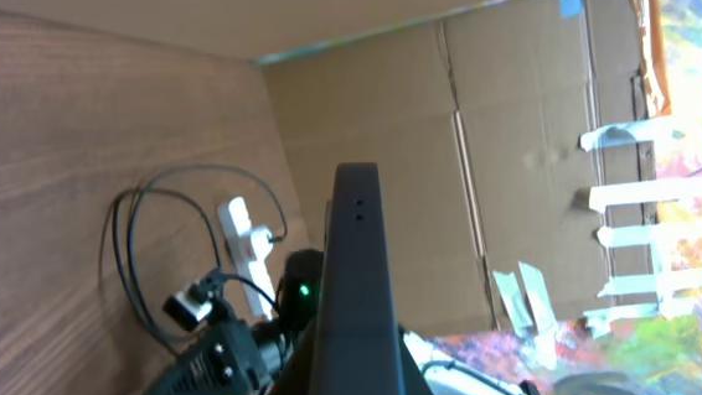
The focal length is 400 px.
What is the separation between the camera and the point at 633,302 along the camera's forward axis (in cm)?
100.6

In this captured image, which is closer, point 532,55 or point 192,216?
point 192,216

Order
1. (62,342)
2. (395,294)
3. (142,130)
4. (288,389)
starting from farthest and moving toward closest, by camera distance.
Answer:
(395,294), (142,130), (62,342), (288,389)

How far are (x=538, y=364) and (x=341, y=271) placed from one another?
1.21 m

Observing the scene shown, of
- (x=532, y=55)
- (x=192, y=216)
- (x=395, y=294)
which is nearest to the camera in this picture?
(x=192, y=216)

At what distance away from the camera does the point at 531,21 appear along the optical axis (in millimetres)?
877

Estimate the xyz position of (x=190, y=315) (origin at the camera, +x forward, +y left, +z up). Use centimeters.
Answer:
(41.1, 16.3, -12.0)

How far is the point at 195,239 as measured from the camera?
0.59m

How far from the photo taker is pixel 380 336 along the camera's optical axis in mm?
71

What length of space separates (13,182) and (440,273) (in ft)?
2.98

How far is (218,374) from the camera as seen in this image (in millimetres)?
339

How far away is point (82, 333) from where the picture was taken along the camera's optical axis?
38.2cm

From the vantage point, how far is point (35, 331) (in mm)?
340

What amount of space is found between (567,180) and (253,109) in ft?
2.47

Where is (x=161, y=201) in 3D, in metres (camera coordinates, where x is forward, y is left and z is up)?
(0.531, 0.247, -0.005)

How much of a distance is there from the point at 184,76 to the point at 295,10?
0.21 metres

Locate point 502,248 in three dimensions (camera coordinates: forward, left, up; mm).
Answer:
(1016, -387, -129)

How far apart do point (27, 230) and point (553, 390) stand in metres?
1.24

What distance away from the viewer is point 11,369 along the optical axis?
1.041 ft

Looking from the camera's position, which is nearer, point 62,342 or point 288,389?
point 288,389

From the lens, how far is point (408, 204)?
40.35 inches

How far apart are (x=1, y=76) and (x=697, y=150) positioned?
1.23 m

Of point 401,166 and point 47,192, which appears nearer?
point 47,192
